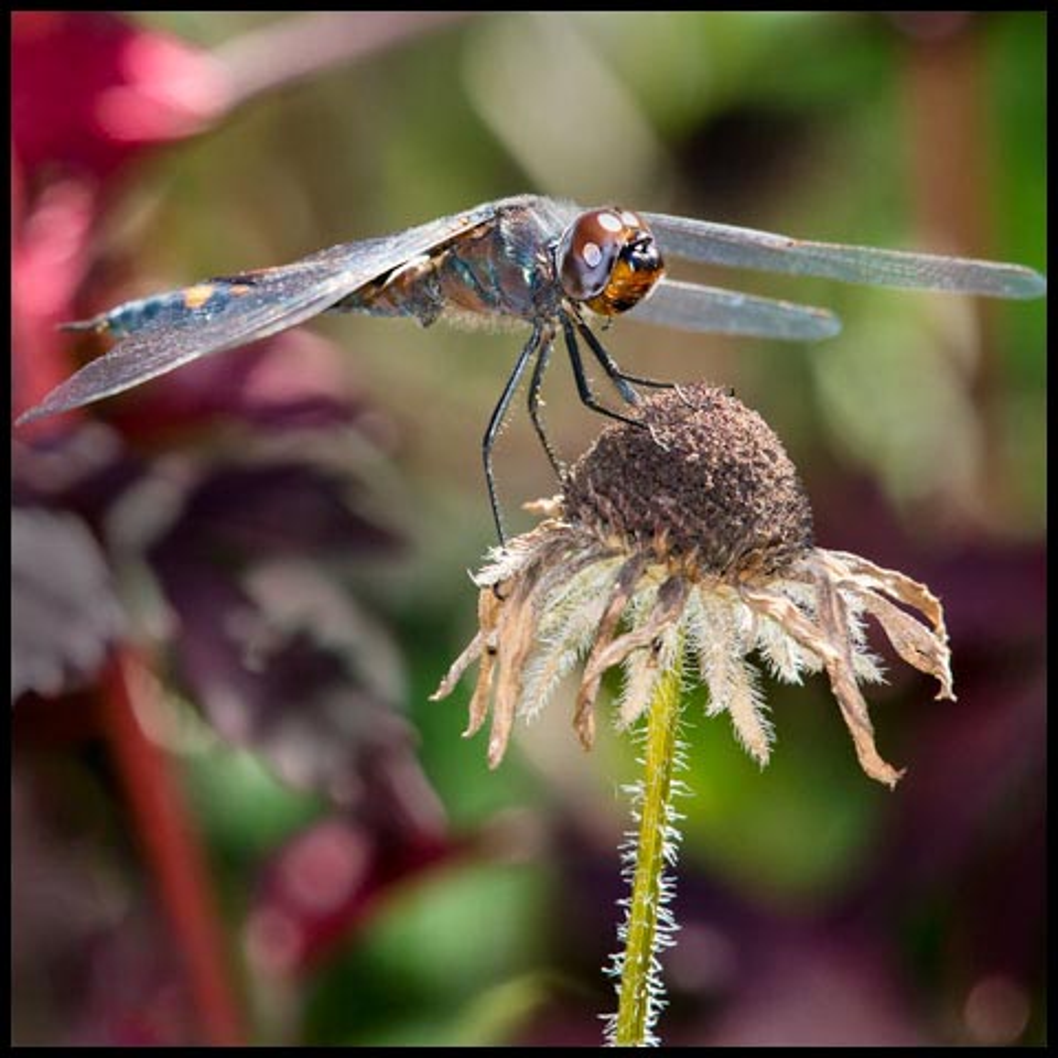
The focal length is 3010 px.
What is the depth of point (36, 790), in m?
0.311
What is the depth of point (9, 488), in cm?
26.2
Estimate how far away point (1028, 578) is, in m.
0.300
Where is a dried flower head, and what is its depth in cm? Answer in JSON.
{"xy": [686, 585], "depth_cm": 18.3}
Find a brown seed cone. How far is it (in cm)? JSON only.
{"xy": [695, 486], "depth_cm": 18.2}
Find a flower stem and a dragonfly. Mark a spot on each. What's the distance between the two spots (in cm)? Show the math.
Flower stem: at (651, 869), depth ≈ 17.0 cm
Dragonfly: at (512, 283), depth ≈ 21.0 cm
Difference across the image ≈ 3.7 cm
Depth difference = 21.0 - 17.0 = 4.0 cm
Total distance = √(difference across the image² + depth difference²) = √(3.7² + 4.0²) = 5.4 cm
